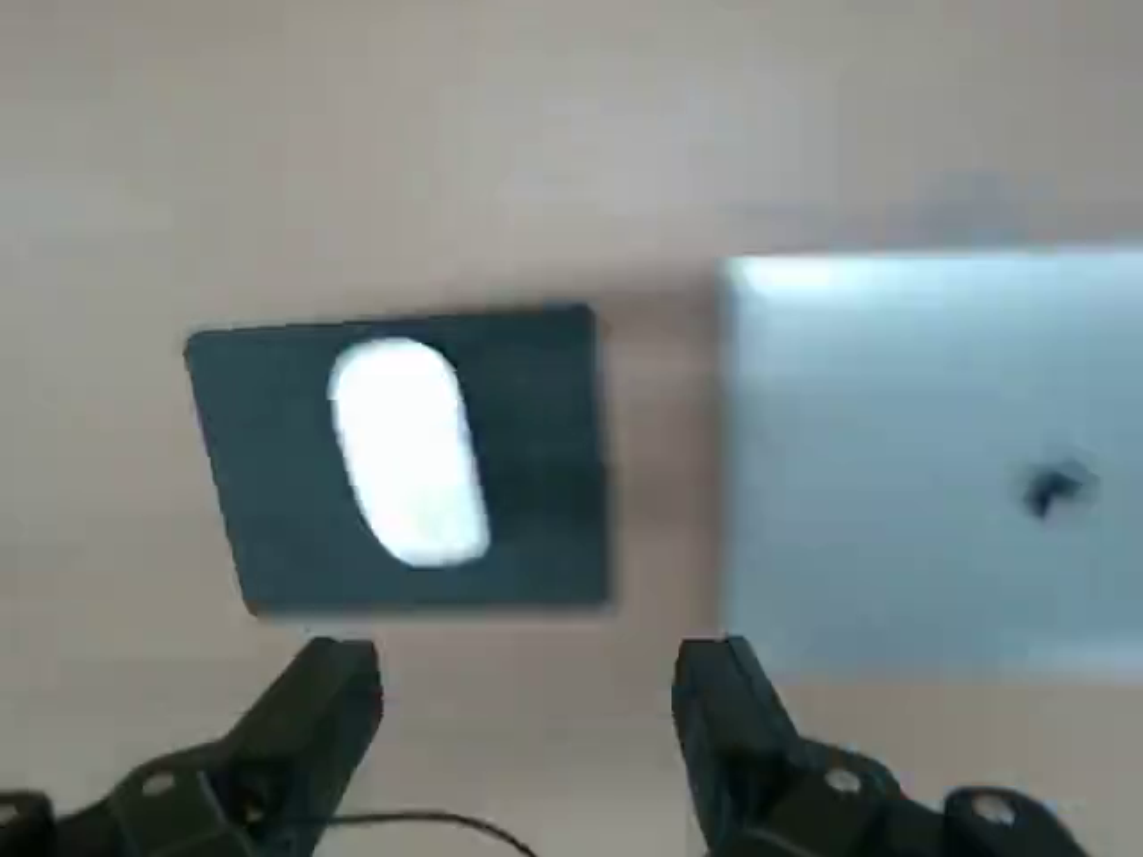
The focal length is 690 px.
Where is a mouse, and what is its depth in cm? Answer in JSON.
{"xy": [395, 388], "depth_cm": 31.8}
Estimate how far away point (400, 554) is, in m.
0.349
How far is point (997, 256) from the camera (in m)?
0.296
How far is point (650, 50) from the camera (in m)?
0.288
